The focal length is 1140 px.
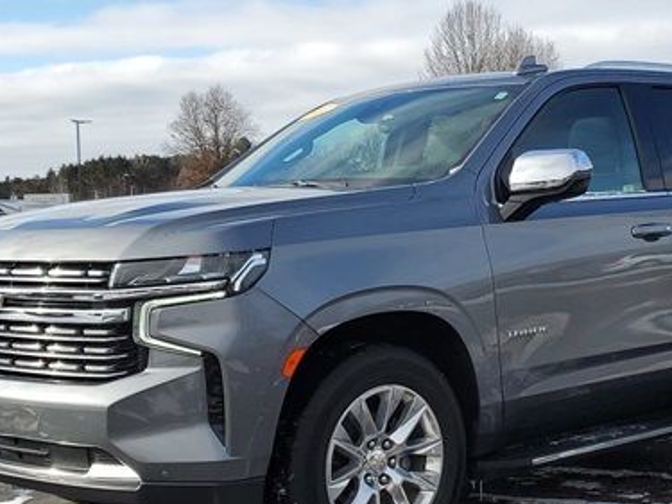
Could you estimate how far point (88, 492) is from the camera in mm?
3952

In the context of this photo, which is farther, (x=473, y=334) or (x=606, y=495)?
(x=606, y=495)

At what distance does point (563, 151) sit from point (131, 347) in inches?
72.4

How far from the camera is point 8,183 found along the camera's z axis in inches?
3209

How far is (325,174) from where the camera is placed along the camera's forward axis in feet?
16.6

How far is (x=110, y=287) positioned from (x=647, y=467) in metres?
3.33

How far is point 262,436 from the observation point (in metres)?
3.91

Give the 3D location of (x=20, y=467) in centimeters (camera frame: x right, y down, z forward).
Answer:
(-112, 77, 415)

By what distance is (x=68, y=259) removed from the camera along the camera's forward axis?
13.0ft

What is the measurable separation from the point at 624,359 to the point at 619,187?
30.7 inches

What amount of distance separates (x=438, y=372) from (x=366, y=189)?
0.77 metres

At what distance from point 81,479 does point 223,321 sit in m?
0.75

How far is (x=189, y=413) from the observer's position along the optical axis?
151 inches

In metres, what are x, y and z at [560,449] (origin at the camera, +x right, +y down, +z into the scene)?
(0.93, 0.82, 4.66)

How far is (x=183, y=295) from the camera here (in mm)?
3844

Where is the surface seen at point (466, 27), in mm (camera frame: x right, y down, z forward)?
(5690, -9733, 49782)

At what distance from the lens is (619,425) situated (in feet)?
16.5

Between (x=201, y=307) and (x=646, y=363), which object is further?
(x=646, y=363)

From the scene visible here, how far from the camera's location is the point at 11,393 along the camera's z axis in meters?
4.12

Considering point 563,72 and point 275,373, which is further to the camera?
point 563,72

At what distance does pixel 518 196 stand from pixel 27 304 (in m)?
1.91
